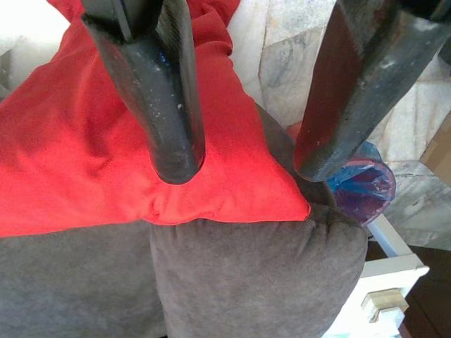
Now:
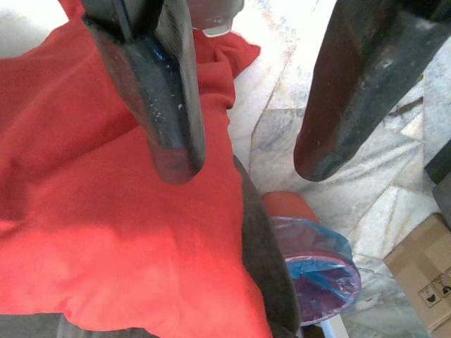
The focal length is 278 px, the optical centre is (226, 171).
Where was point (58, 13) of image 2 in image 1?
[58, 19]
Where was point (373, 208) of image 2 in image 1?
[396, 111]
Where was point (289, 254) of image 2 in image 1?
hidden
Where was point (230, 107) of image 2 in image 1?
[230, 53]
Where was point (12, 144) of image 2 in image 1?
[82, 108]
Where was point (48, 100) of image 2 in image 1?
[91, 75]
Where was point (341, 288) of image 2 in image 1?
[377, 188]
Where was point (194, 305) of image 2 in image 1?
[241, 186]
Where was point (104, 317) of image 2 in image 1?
[181, 209]
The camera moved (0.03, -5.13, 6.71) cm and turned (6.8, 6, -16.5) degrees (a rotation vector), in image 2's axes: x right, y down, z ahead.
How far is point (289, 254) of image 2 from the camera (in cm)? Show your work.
Same point in image 1: hidden, so can't triangulate
Depth ≈ 54.9 cm
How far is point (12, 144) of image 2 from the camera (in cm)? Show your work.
Same point in image 1: (82, 108)
Lens distortion: small
Without the rotation = (82, 108) rotated by (-6.8, -6, 16.5) degrees = (69, 96)
Shift in x = 69 - 12 = 57 px
Pixels from centre = 69 - 226 = -157 px
Depth = (focal length × move right - pixels from centre × move ahead) / shift = (278 × 0.03 - (-157) × 6.71) / 57 = (8.34 - (-1053.47)) / 57 = 1061.81 / 57 = 18.6 cm
